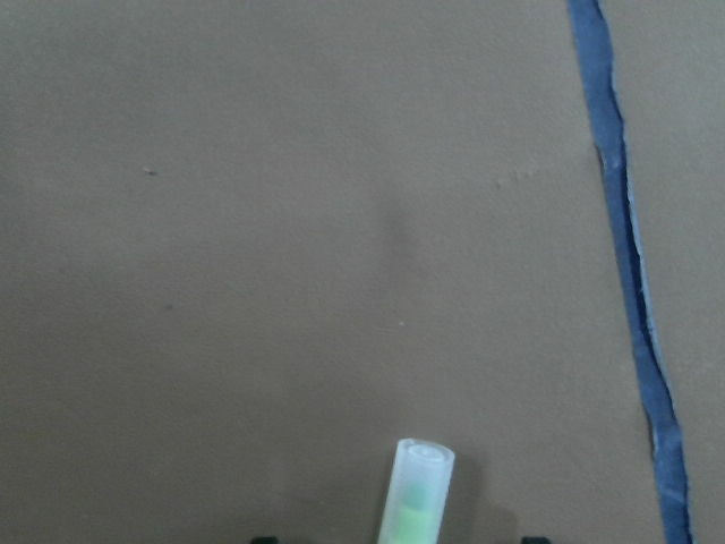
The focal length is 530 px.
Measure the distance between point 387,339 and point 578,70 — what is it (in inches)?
3.58

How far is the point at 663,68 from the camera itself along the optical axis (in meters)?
0.14

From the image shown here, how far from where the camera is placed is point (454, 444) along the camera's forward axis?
150 mm

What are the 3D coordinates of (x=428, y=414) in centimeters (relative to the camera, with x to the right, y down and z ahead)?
(1.9, 3.9, 14.9)

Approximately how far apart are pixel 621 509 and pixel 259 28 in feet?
0.56

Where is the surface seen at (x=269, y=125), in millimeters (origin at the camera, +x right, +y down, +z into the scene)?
(-26, -41, 144)

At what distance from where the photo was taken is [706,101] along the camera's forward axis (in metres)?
0.15

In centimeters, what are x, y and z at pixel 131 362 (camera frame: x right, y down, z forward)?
(-6.4, 2.4, 14.6)

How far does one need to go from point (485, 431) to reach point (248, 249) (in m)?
0.08

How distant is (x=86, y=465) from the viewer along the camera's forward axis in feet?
0.48

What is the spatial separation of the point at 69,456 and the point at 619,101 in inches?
7.18

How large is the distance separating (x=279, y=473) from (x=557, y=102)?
129 mm

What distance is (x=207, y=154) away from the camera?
14.4cm

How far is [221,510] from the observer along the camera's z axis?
0.15 m

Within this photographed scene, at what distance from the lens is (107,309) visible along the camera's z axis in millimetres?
145

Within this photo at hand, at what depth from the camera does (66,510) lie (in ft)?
0.49

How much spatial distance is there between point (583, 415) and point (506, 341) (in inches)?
1.22

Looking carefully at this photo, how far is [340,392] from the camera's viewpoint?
148mm
